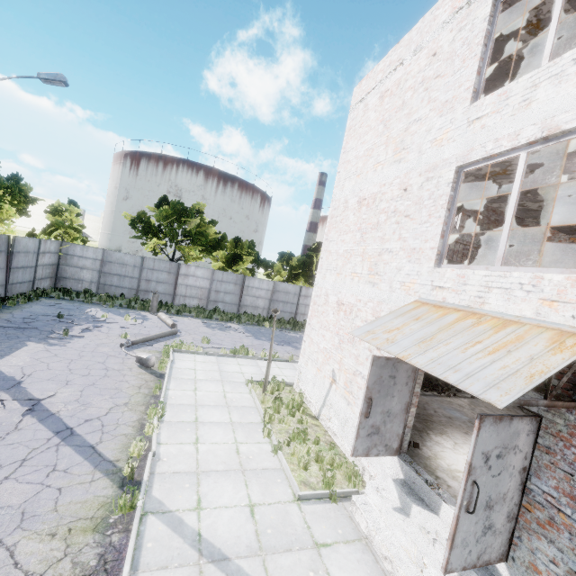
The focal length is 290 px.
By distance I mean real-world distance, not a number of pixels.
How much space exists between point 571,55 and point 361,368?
7250 millimetres

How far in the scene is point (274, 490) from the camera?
6.25m

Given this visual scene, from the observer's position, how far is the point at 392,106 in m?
8.79

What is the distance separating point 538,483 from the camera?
3.94m

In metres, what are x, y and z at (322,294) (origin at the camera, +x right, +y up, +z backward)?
(1.33, -0.26, -11.09)

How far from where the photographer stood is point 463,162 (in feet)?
19.7

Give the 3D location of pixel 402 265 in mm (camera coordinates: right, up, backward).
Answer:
(2865, 551, -7191)

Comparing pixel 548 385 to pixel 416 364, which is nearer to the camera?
pixel 548 385

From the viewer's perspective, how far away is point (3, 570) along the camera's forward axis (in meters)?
3.88

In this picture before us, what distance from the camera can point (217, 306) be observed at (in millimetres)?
26578

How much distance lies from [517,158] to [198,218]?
23598 mm

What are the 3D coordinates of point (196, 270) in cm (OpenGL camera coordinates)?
(-814, 156, -2566)

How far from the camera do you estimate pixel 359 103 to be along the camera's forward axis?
1091 centimetres

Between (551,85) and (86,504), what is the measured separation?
1054 centimetres

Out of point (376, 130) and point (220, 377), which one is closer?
point (376, 130)

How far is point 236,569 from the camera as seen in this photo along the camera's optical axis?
448 centimetres

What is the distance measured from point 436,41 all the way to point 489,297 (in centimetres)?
694

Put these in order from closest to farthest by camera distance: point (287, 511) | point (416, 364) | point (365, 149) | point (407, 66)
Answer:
point (416, 364)
point (287, 511)
point (407, 66)
point (365, 149)

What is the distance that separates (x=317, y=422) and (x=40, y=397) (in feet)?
26.5

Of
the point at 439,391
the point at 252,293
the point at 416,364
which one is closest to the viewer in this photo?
the point at 416,364

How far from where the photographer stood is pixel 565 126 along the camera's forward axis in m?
4.37

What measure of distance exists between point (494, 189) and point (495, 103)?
2727 mm

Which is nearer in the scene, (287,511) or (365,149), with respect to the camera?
(287,511)
